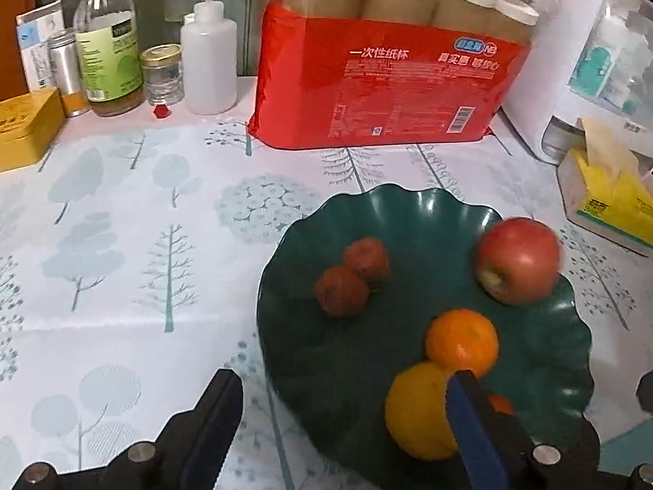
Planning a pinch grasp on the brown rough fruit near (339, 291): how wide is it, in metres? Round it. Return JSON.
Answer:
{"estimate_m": 0.03}
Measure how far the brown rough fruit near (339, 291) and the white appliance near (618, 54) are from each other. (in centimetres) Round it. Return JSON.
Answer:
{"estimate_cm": 51}
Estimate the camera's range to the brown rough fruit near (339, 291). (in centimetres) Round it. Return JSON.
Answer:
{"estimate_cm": 24}
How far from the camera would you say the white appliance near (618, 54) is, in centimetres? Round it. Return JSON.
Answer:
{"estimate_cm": 36}
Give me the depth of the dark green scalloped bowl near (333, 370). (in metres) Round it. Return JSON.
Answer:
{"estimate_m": 0.23}
